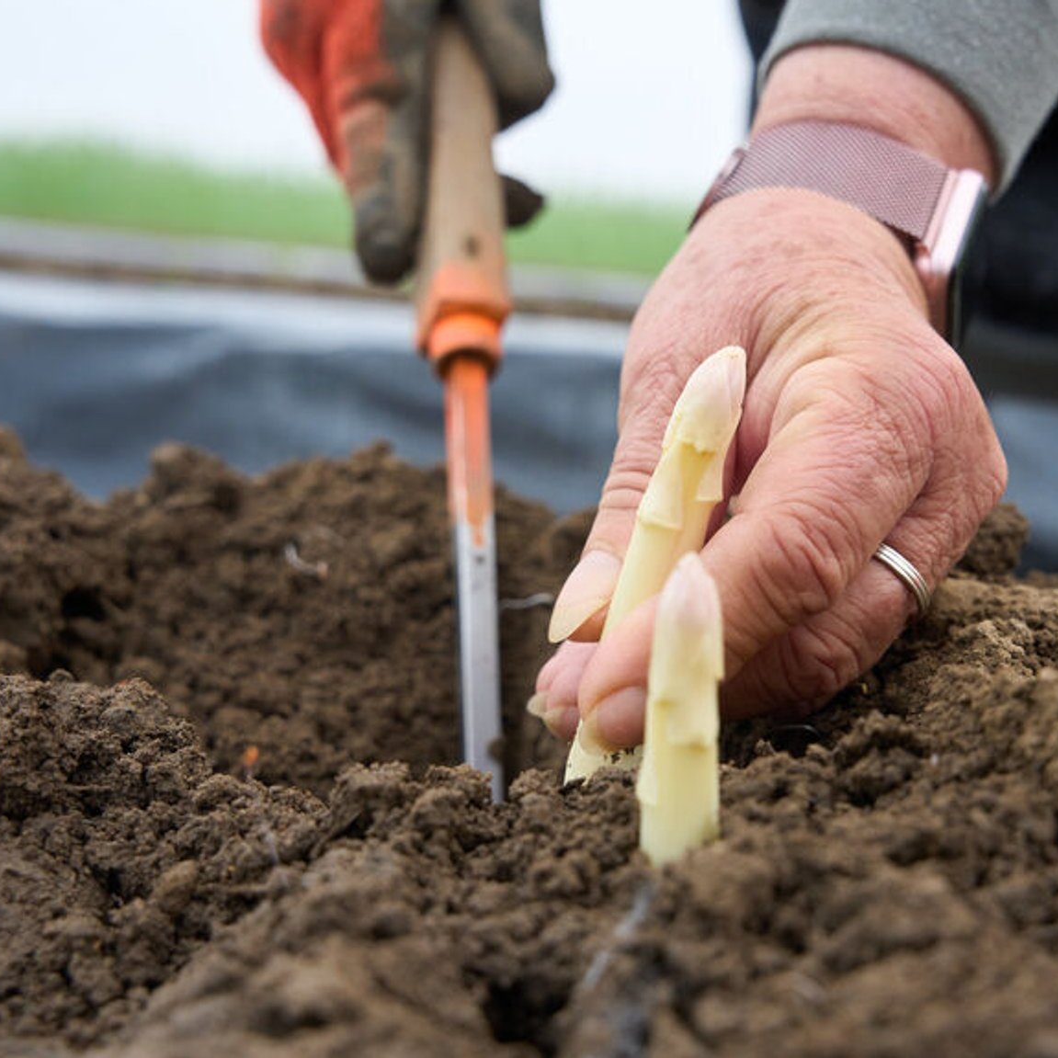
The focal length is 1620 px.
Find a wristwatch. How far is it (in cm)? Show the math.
Location: (875, 192)
Edges: (751, 140), (965, 242)
Size in pixels = sqrt((965 - 751)^2 + (242 - 140)^2) = 237 px
True size: about 6.7 cm
Depth = focal length * true size / size in pixels = 1620 * 6.7 / 237 = 45.8 cm
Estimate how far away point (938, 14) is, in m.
0.47
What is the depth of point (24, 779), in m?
0.36
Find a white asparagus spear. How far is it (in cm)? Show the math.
Location: (672, 506)
Edges: (570, 781), (732, 345)
Size in pixels = sqrt((732 - 570)^2 + (781 - 345)^2) = 465 px
True size: about 9.8 cm
Depth = focal length * true size / size in pixels = 1620 * 9.8 / 465 = 34.1 cm
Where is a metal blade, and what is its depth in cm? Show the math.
Location: (476, 562)
Edges: (465, 355), (494, 799)
Size in pixels = sqrt((494 - 465)^2 + (799 - 355)^2) = 445 px
True size: about 14.1 cm
Depth = focal length * true size / size in pixels = 1620 * 14.1 / 445 = 51.3 cm
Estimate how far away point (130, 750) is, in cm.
37.3
